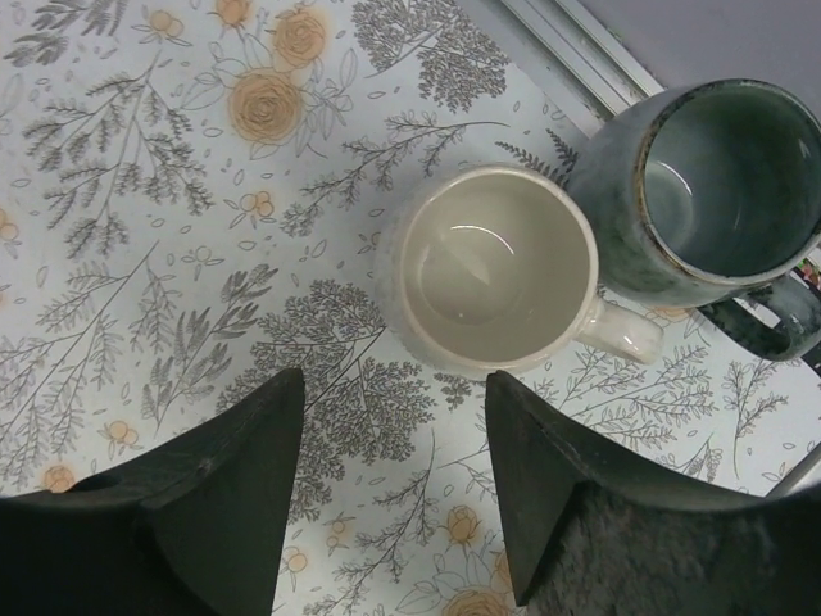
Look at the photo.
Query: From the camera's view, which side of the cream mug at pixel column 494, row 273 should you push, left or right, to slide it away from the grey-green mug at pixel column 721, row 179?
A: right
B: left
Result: A
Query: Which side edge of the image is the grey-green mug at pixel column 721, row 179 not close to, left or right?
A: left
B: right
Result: A
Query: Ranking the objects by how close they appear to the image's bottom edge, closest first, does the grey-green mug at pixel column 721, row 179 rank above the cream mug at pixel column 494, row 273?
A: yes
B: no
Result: B
